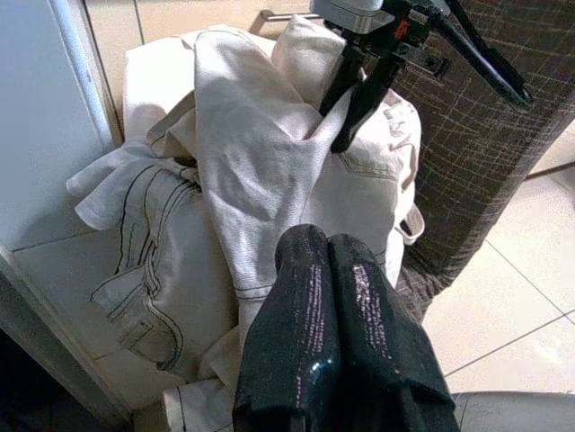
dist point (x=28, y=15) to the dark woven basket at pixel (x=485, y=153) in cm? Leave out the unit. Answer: 49.6
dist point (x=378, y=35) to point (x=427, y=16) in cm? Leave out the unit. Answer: 3.3
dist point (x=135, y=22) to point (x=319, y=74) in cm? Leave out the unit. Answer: 32.0
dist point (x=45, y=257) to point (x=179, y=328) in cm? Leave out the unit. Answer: 20.3
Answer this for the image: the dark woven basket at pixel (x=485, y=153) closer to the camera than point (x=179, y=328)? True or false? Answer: False.
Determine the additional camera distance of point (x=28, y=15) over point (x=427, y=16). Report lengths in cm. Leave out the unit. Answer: 5.4
